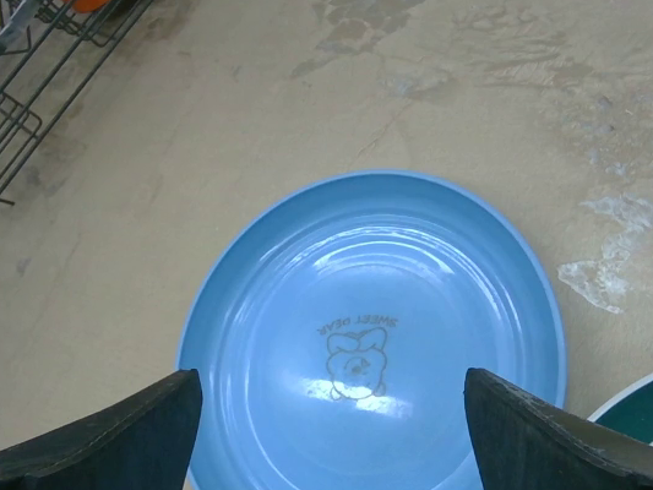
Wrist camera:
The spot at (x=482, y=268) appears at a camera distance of 10 in.
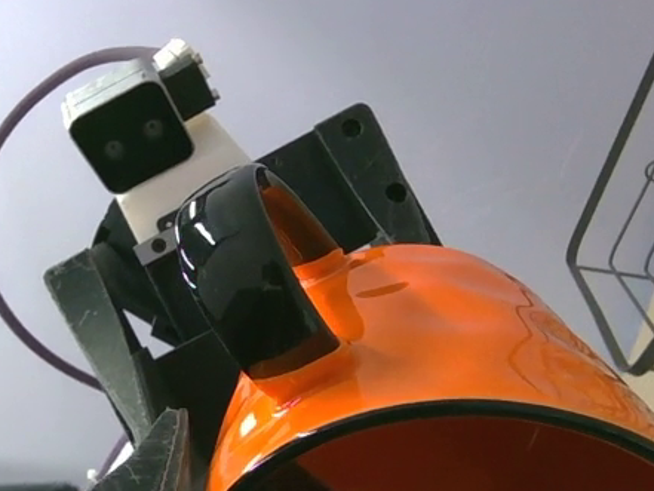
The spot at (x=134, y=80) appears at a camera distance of 10 in.
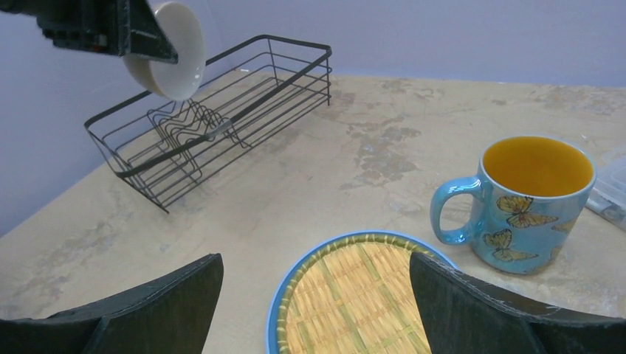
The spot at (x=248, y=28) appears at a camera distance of 32 in.
